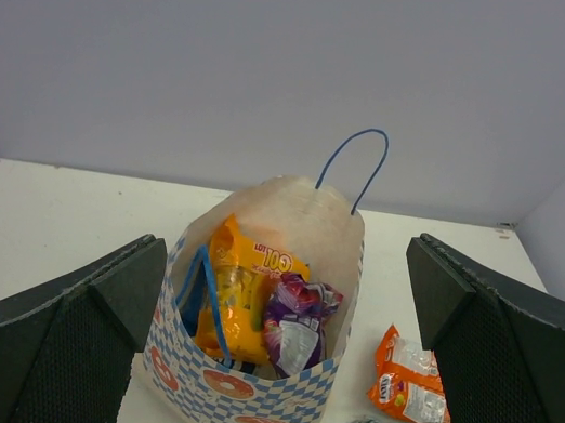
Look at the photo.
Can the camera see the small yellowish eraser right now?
no
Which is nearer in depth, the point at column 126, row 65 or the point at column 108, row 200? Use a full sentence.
Looking at the point at column 126, row 65 and the point at column 108, row 200, what sits nearer the lens is the point at column 126, row 65.
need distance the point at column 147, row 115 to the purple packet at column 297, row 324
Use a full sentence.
As the crow flies, the point at column 147, row 115 to the purple packet at column 297, row 324 is 17 inches.
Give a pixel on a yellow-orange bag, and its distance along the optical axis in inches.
column 236, row 291, 20 inches
